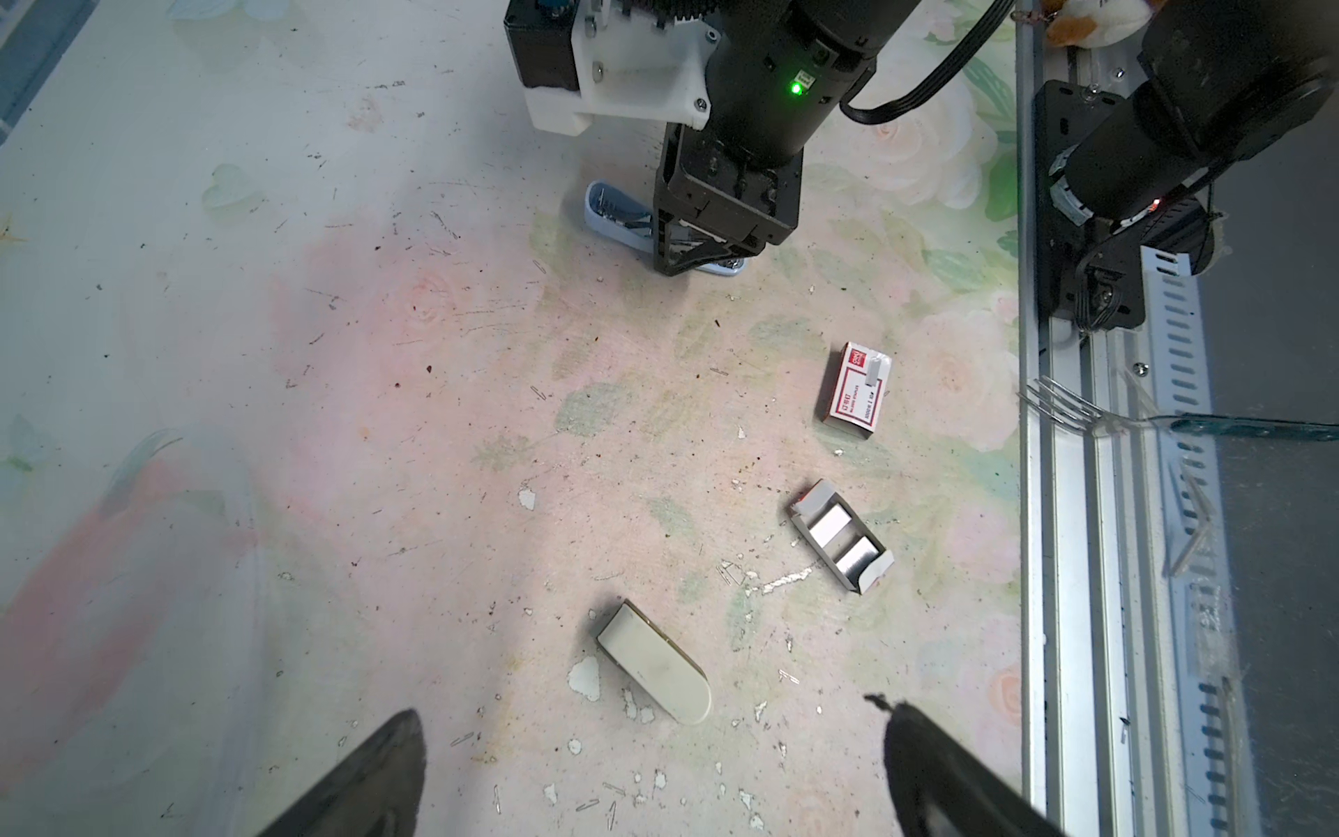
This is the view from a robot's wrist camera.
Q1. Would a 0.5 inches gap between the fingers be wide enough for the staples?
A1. No.

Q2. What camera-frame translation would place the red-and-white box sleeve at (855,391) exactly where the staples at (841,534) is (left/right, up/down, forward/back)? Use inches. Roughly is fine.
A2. 1 inch left, 3 inches down and 0 inches back.

